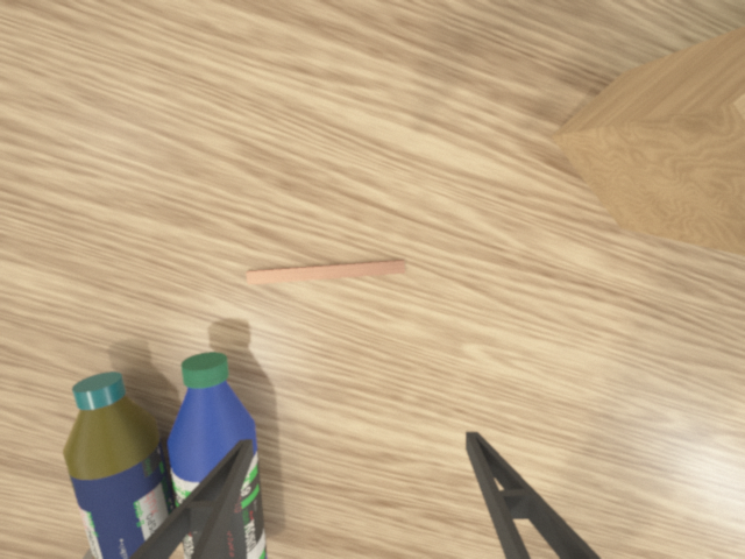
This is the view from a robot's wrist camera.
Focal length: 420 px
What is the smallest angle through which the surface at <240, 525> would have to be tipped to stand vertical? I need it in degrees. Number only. 46
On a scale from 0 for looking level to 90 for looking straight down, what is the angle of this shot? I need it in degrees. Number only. 76
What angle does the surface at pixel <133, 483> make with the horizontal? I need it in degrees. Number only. 46
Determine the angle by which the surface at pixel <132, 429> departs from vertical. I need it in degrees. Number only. 19
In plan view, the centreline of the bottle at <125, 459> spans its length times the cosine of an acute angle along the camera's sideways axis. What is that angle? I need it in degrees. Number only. 86
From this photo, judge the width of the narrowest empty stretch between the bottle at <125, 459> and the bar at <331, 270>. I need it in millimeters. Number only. 109
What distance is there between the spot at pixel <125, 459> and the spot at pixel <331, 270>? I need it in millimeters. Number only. 190
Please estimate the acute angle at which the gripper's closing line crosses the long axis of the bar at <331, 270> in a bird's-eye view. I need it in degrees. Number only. 3
